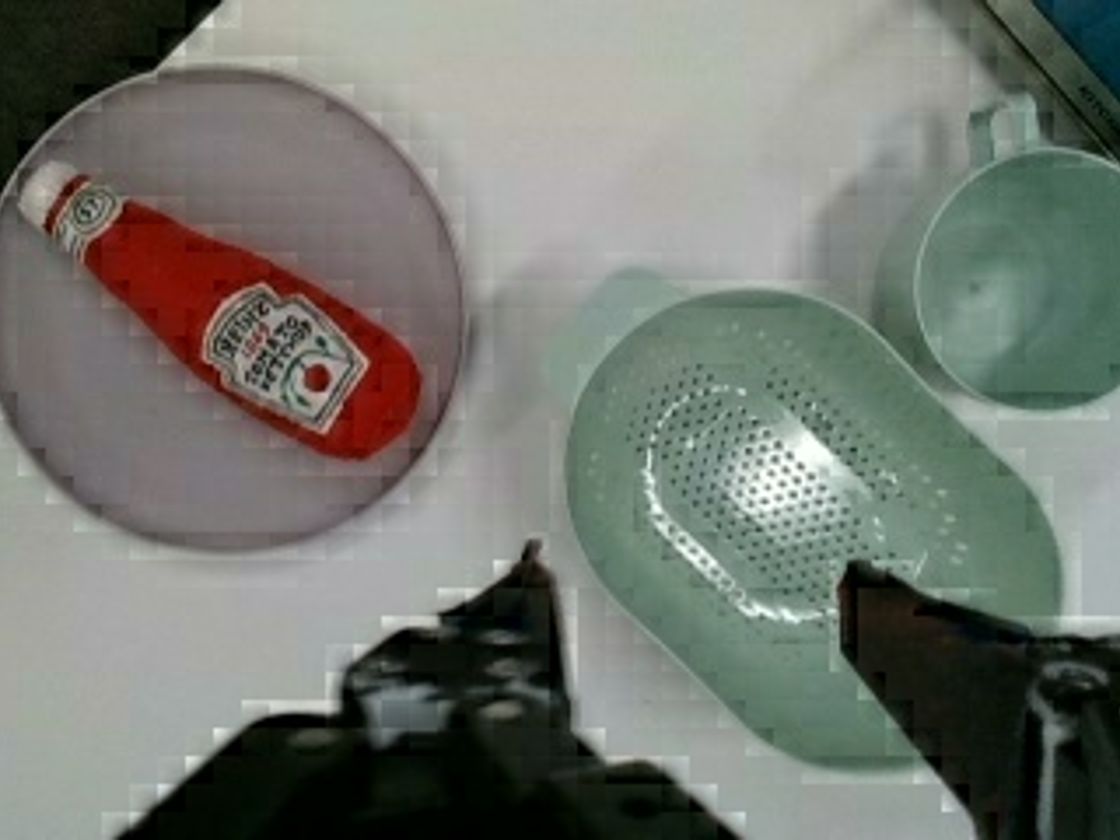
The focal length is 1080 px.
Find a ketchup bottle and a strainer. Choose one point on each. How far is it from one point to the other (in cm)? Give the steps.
Ketchup bottle: pixel (225, 330), depth ≈ 51.7 cm
Strainer: pixel (806, 509), depth ≈ 54.5 cm
Difference in the image plane ≈ 29.9 cm
Depth difference = 54.5 - 51.7 = 2.8 cm
Total distance = sqrt(difference in the image plane^2 + depth difference^2) = sqrt(29.9^2 + 2.8^2) = 30.0 cm
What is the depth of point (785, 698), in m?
0.521
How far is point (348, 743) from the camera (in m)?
0.104
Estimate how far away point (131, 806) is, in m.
0.569
